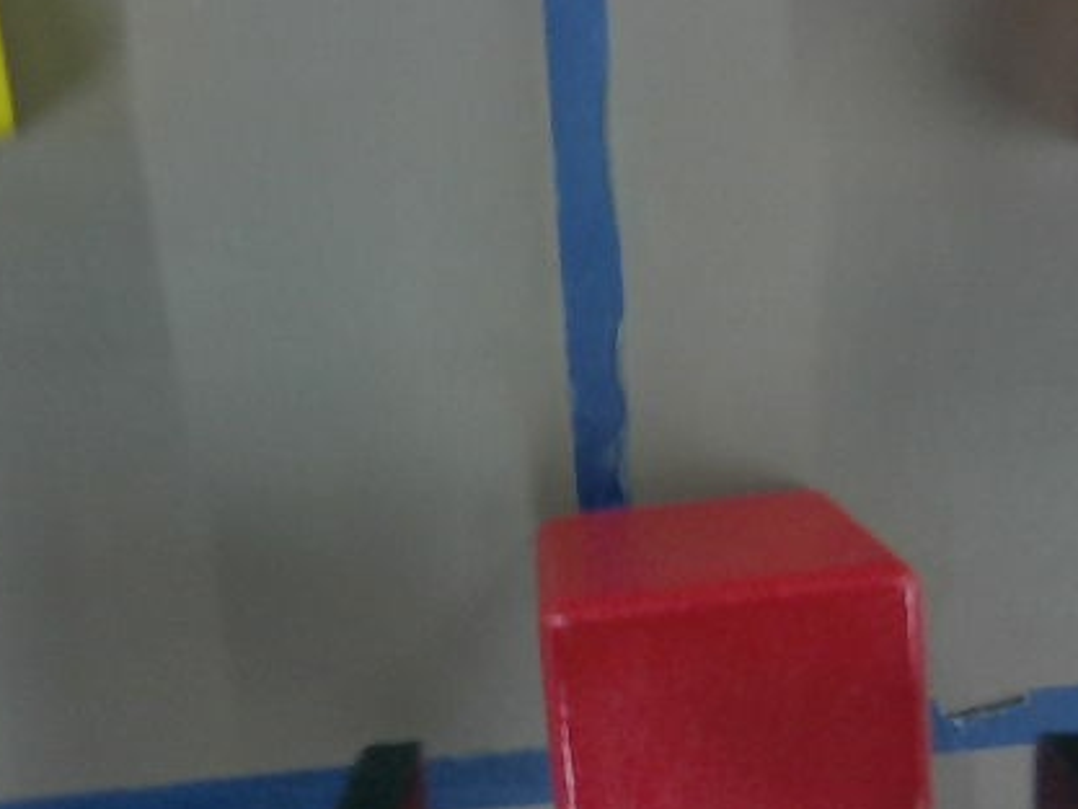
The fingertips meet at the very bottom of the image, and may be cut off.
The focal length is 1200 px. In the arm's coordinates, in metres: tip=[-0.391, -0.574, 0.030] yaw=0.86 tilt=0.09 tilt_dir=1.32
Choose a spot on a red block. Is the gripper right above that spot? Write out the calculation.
Red block: at (735, 683)
Spot straight below the gripper: (723, 783)
Offset right in the image ≈ 0.001 m
Offset up in the image ≈ 0.016 m
Image right, in the arm's axes = (cos(yaw), sin(yaw)) = (cos(0.86), sin(0.86)) = (0.652, 0.758)
Image up, in the arm's axes = (-sin(yaw), cos(yaw)) = (-0.758, 0.652)
Move = offset right * image right + offset up * image up = 0.001 * (0.652, 0.758) + 0.016 * (-0.758, 0.652) = (-0.011, 0.011) m
New position = tip + move = (-0.391, -0.574) + (-0.011, 0.011) = (-0.402, -0.563) m
Distance to move = sqrt((-0.011)^2 + 0.011^2) = 0.016 m
Lined up (within 0.02 m)? 0.016 < 0.02, so yes
